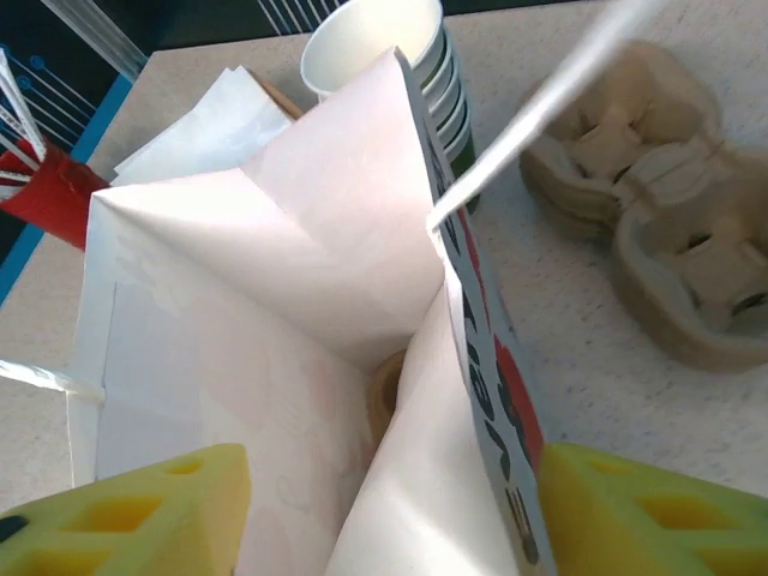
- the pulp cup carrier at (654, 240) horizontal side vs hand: Right
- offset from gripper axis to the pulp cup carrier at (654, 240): 0.156 metres to the right; 0.022 metres down
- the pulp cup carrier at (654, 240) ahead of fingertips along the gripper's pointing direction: 0.192 metres
